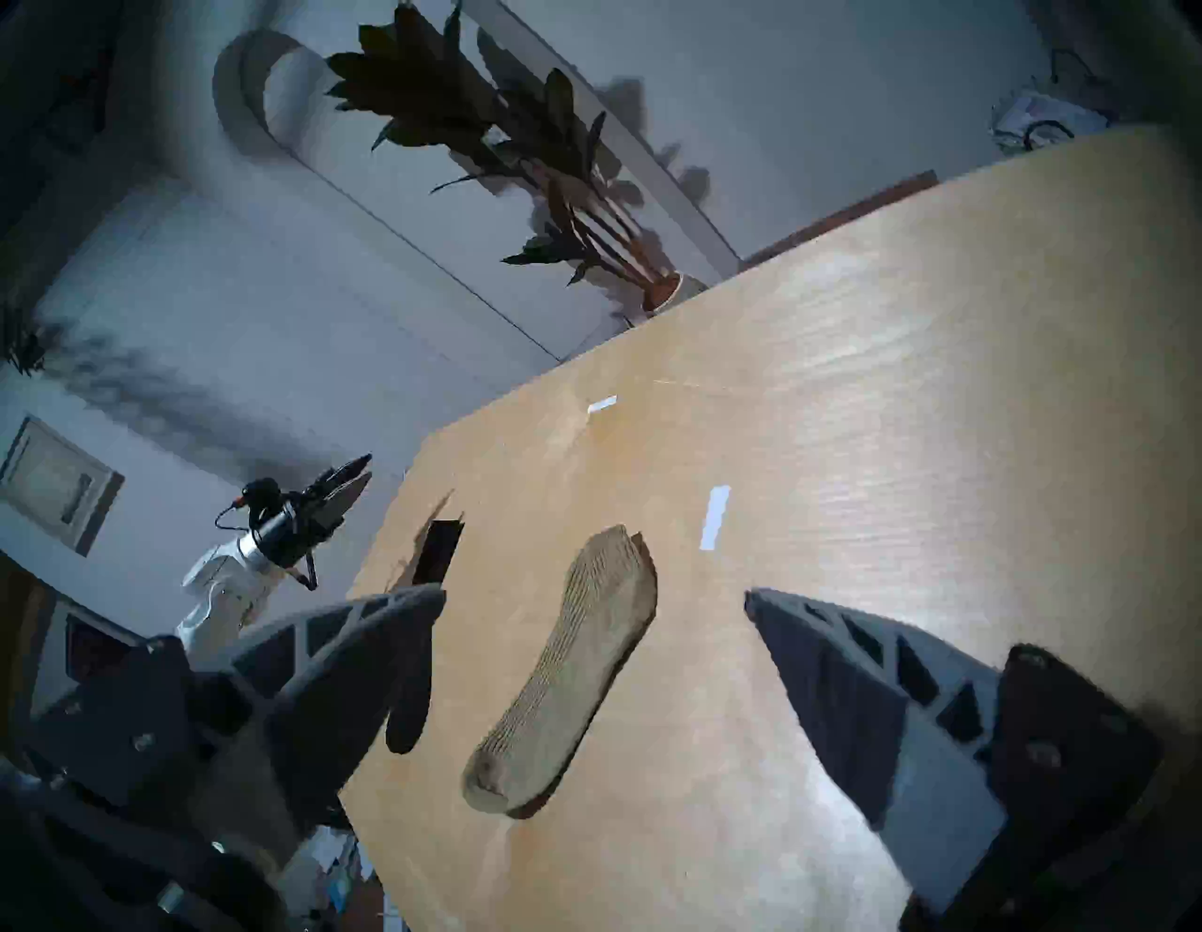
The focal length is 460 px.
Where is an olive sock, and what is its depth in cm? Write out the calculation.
Position in the image: (572, 670)
Endpoints: (495, 813), (641, 536)
Size in the image = √((641 − 495)² + (813 − 536)²) = 313 px
True size ≈ 21.1 cm
Depth = focal length × true size ÷ size in the image = 460 × 21.1 ÷ 313 = 31.0 cm
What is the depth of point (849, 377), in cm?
26.0
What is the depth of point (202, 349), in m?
1.927
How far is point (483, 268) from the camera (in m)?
2.318
